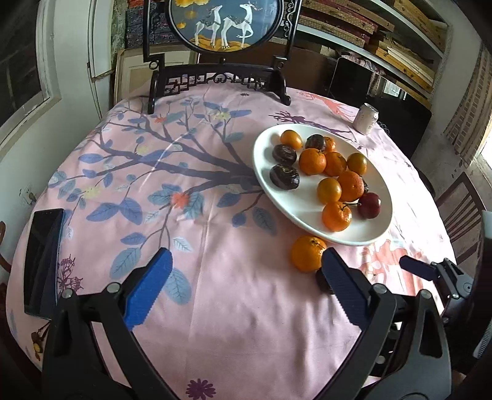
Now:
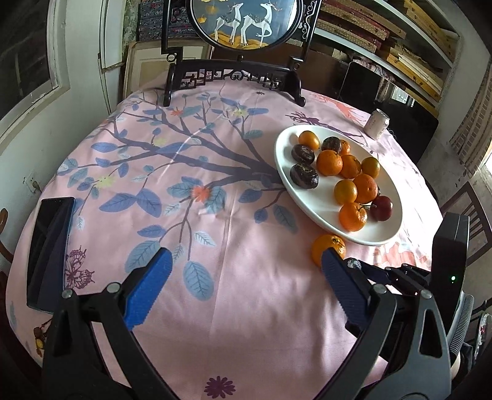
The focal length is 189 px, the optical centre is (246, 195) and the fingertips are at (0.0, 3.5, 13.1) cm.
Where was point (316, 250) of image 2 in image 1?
[296, 252]
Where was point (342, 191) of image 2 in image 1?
[324, 190]
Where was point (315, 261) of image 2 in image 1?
[296, 264]
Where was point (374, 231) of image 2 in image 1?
[363, 230]
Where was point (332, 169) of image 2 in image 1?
[315, 168]
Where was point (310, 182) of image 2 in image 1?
[289, 183]
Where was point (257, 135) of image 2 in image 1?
[238, 138]
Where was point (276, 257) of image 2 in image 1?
[254, 261]
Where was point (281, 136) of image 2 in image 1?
[261, 137]
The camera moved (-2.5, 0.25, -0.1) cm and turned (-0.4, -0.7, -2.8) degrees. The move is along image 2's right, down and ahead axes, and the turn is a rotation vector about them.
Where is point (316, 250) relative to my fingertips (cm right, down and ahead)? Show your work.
Same point in image 1: (296, 252)
Lens distortion: too large to triangulate
Depth ≈ 19.2 cm
Right of the camera ≈ 7.8 cm
Down from the camera ≈ 6.1 cm
From the fingertips = (right, down, depth) - fingertips = (7.8, 6.1, 19.2) - (0.0, 3.5, 13.1) = (7.8, 2.6, 6.1) cm
Would the fingertips close on that exact spot? no
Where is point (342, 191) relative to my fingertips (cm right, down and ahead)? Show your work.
Same point in image 1: (324, 190)
Lens distortion: too large to triangulate
Depth ≈ 24.6 cm
Right of the camera ≈ 13.7 cm
Down from the camera ≈ -0.5 cm
From the fingertips = (right, down, depth) - fingertips = (13.7, -0.5, 24.6) - (0.0, 3.5, 13.1) = (13.7, -4.0, 11.5) cm
Would the fingertips close on that exact spot? no
